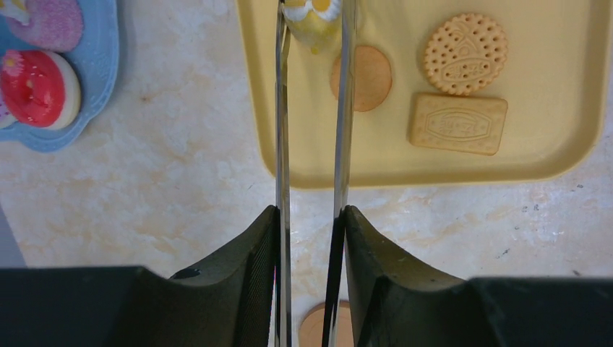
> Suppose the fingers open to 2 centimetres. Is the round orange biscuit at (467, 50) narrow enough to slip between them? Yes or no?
No
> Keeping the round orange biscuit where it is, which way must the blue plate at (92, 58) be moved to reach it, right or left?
right
